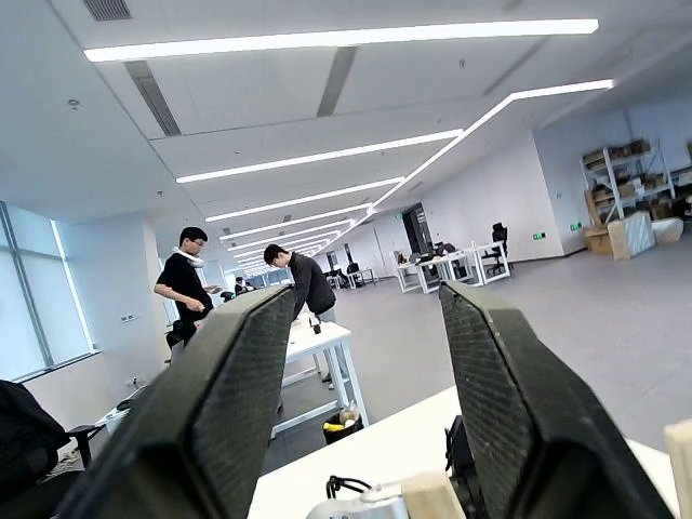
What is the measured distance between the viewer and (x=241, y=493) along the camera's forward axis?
0.219ft

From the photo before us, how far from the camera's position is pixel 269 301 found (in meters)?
0.081

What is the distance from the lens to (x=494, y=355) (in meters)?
0.065

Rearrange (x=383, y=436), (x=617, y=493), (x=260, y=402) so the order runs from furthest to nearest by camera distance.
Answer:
(x=383, y=436) → (x=260, y=402) → (x=617, y=493)

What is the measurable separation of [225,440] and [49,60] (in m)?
2.852

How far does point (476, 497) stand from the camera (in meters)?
0.292

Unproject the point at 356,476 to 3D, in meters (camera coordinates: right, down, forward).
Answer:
(-0.009, 0.404, 0.659)

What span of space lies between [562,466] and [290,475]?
0.816 m

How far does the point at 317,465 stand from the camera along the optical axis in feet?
2.406

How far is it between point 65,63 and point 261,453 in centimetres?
284.7

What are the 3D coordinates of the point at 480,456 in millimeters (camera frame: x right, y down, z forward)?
(27, 41, 74)

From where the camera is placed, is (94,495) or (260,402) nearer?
(94,495)

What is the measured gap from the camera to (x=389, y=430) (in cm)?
77.9

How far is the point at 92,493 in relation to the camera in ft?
0.150

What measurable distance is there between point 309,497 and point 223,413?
0.707m

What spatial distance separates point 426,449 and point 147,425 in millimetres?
724

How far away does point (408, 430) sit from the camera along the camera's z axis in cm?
75.7

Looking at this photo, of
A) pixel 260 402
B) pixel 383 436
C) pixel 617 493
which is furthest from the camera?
pixel 383 436

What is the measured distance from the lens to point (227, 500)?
0.203 ft

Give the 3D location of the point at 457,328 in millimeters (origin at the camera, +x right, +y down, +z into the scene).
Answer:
(24, 13, 82)

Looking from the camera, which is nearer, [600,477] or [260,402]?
[600,477]

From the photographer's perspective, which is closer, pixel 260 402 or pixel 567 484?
pixel 567 484

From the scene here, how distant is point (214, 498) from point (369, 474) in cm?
69.2
